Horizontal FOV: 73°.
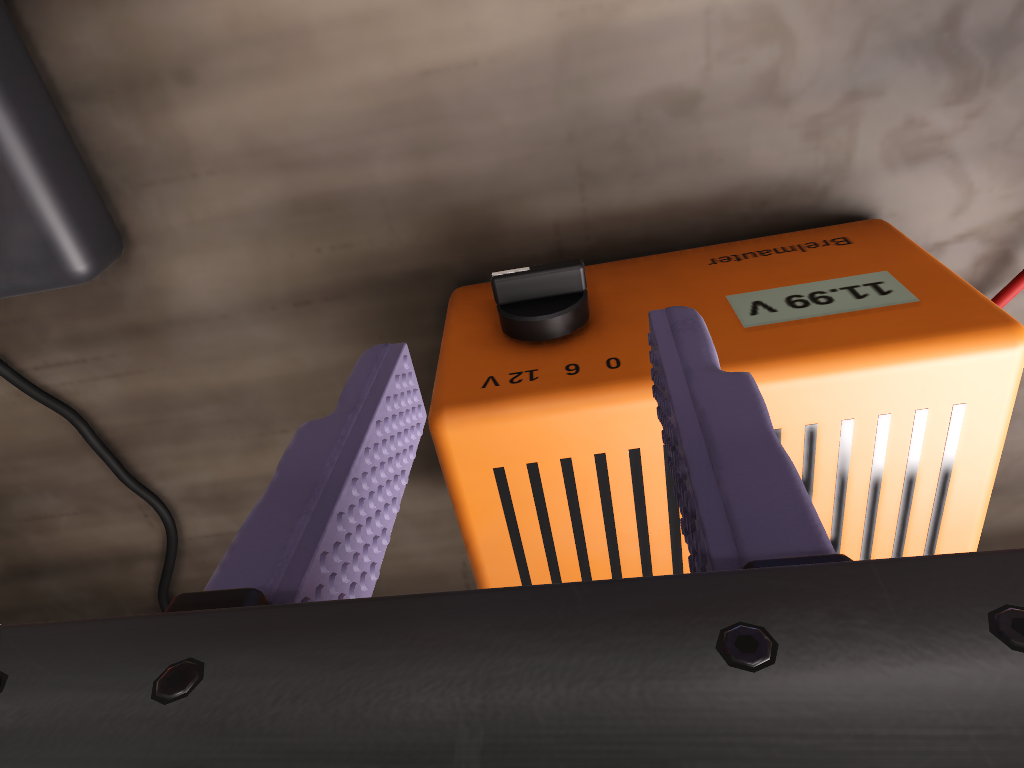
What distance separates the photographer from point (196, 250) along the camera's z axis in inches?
12.56

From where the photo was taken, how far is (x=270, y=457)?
1.261 feet

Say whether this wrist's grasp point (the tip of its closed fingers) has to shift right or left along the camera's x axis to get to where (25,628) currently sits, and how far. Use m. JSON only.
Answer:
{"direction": "left", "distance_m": 0.056}

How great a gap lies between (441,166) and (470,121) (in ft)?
0.074

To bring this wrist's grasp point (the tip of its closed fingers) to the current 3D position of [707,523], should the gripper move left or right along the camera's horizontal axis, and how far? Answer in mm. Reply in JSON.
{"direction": "right", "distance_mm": 20}

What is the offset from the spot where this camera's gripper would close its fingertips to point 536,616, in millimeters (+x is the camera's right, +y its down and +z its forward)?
(-2, 25, -90)

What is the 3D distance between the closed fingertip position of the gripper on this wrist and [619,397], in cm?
8.6

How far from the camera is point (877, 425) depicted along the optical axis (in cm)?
23.6

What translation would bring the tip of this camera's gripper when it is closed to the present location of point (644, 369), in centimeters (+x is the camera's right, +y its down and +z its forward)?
(4.1, -0.1, 8.4)

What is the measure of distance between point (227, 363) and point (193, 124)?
0.382 ft

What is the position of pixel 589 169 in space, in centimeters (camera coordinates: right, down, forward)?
(3.3, -9.2, 29.9)

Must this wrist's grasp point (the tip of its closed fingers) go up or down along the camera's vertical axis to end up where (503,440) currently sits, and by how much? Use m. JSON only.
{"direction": "down", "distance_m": 0.023}

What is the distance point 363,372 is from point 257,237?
0.674ft

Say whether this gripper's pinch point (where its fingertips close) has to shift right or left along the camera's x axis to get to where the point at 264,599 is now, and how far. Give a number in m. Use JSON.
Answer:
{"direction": "left", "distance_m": 0.035}

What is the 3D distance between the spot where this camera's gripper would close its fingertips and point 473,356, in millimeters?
114

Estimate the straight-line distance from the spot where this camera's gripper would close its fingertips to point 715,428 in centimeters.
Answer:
5.7

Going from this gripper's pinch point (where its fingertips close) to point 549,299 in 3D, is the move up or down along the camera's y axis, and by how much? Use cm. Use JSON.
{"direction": "up", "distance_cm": 2.8}

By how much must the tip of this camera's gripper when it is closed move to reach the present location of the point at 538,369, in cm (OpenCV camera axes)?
(0.5, -0.1, 9.6)

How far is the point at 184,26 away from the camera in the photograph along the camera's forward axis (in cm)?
26.9

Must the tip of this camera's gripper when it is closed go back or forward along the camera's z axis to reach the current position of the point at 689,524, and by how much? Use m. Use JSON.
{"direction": "back", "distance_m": 0.056}
